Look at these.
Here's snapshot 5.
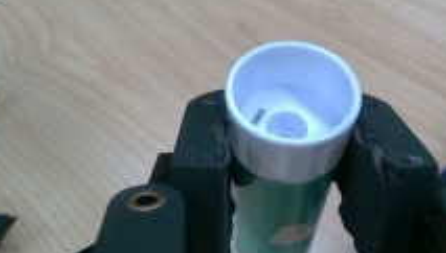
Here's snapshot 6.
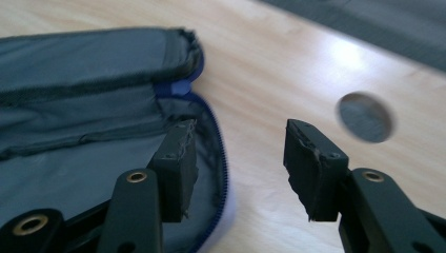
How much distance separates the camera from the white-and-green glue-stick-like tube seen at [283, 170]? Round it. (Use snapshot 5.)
approx. 0.09 m

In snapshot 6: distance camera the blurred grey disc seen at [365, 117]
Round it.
approx. 0.20 m

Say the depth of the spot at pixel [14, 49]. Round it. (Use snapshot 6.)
approx. 0.18 m

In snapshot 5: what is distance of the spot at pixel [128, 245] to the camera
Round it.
approx. 0.06 m

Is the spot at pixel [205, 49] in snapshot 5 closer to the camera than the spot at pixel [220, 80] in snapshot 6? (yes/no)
no

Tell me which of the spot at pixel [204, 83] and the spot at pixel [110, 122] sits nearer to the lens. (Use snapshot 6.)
the spot at pixel [110, 122]

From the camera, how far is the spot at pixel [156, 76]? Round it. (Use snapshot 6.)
approx. 0.15 m

